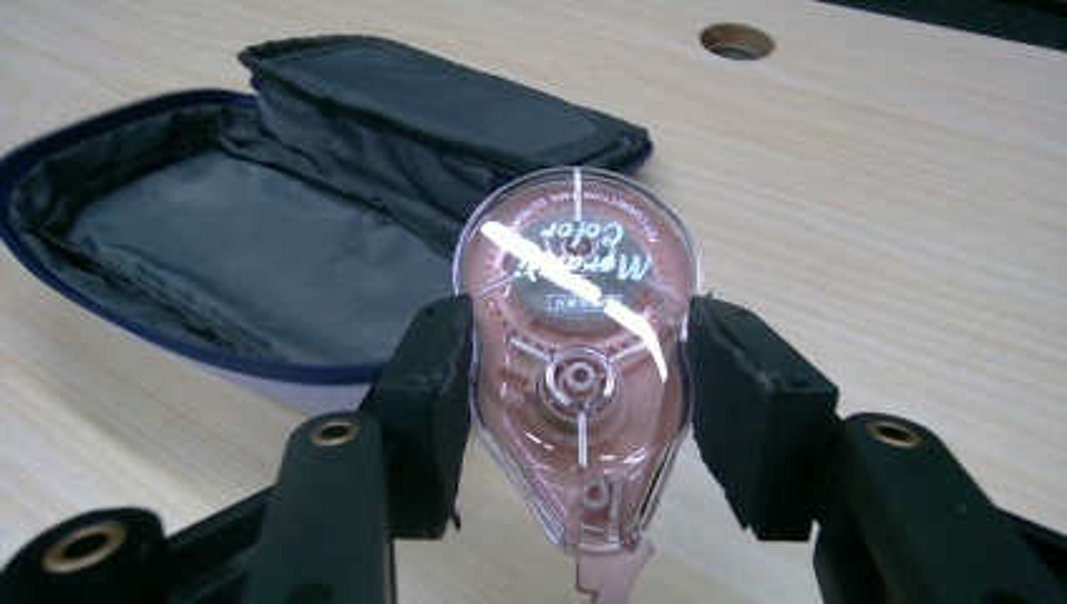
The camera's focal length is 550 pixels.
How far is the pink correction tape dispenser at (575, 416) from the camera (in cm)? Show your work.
Physical span ≈ 6.7 cm
Opposite edges: (575, 169), (575, 554)
Apparent span = 554 − 169 = 385 px
Depth = focal length × physical span ÷ apparent span = 550 × 6.7 ÷ 385 = 9.6 cm
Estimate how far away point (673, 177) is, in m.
0.287
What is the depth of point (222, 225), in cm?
25.6
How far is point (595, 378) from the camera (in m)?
0.087
